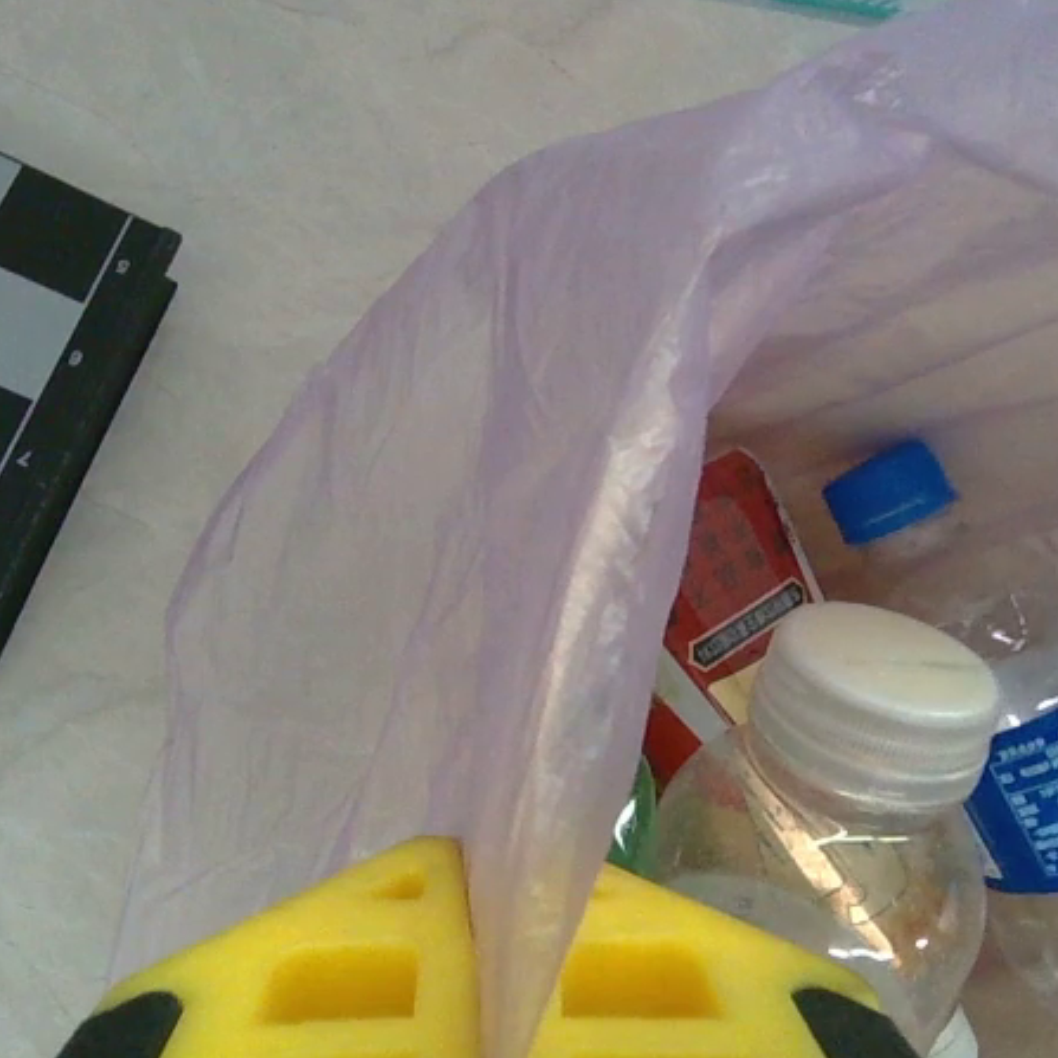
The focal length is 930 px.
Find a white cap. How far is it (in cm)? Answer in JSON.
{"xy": [872, 704], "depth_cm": 15.6}
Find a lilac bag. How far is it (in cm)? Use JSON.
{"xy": [966, 235], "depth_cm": 16.3}
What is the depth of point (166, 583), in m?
0.36
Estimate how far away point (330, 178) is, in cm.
41.7
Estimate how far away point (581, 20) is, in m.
0.48
